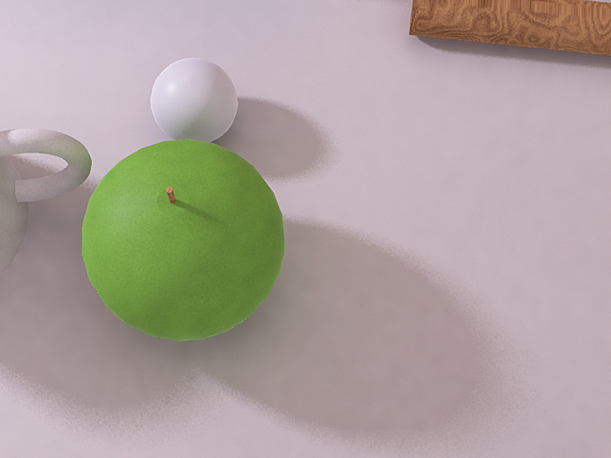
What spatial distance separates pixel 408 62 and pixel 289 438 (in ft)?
0.632

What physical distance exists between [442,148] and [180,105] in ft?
0.409

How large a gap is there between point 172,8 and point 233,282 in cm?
18.3

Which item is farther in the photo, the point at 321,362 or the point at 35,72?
the point at 35,72

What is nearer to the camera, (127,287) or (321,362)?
(127,287)

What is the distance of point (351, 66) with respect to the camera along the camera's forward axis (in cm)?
49.8

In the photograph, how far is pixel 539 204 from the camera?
0.468 meters

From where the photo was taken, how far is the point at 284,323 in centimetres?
44.7

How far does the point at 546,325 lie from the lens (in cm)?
44.6

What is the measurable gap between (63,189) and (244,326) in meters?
0.099

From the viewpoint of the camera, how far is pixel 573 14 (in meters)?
0.479

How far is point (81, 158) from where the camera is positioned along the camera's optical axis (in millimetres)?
425

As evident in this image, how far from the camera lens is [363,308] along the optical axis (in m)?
0.449

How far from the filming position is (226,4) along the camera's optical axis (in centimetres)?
51.3

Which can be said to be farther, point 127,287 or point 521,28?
point 521,28

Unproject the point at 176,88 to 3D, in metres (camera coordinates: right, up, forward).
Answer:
(-0.057, 0.062, 0.449)

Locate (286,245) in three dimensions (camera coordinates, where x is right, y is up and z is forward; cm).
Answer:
(-0.9, -0.7, 46.1)

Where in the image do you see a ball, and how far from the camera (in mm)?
[194,100], 448 mm
